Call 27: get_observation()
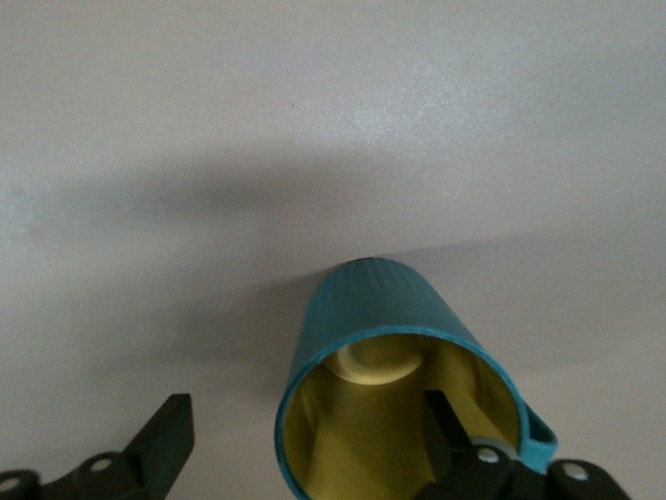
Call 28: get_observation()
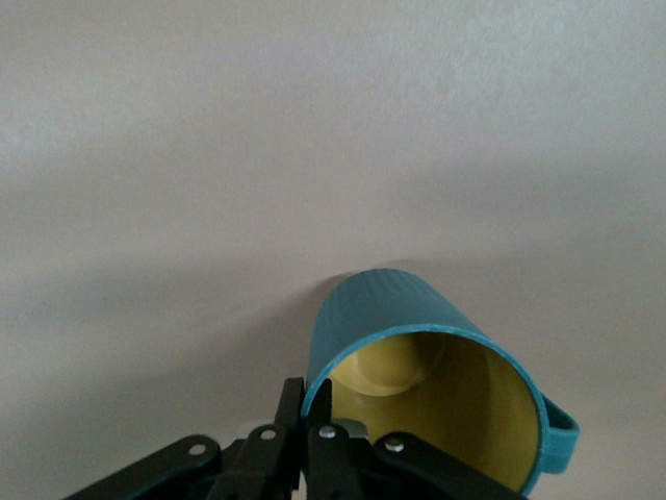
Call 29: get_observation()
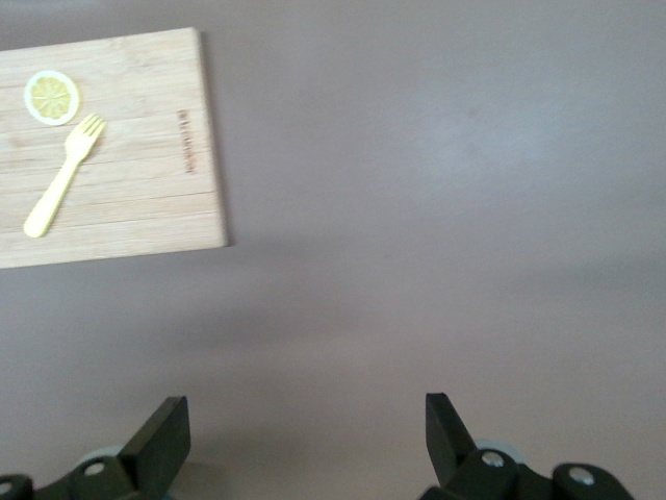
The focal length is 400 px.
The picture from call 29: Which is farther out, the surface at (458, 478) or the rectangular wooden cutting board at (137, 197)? Probably the rectangular wooden cutting board at (137, 197).
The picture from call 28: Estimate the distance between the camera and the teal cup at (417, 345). 22.7 cm, roughly.
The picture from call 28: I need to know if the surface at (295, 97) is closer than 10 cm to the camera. No.
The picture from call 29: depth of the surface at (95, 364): That's 49.3 cm.
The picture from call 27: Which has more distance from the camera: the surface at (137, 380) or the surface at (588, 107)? Farther: the surface at (137, 380)
